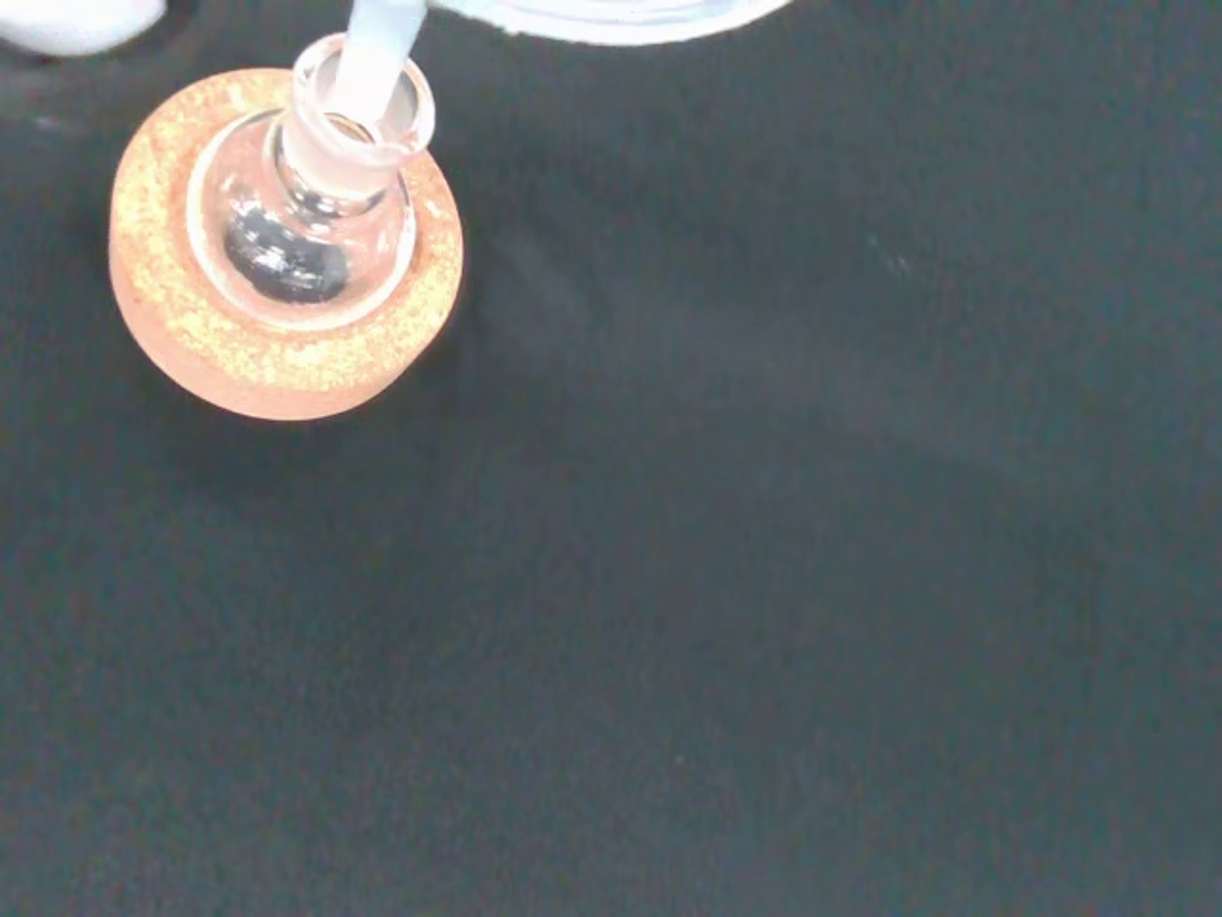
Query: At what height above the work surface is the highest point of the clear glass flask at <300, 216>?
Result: Roughly 8.7 cm
